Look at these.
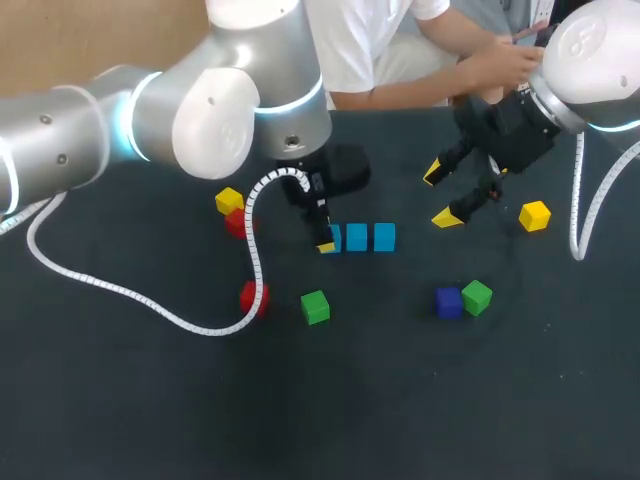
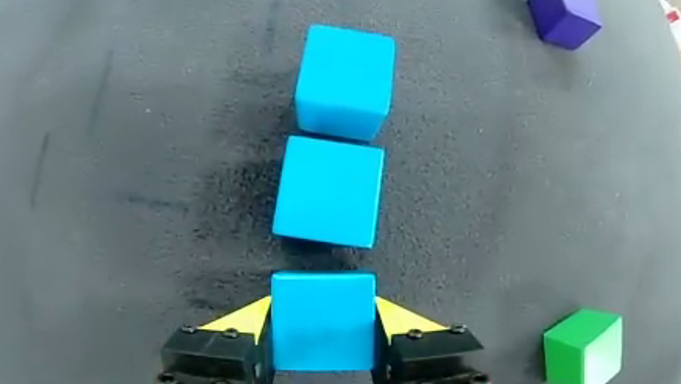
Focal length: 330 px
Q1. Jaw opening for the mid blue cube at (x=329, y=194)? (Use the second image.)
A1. Roughly 3.0 cm.

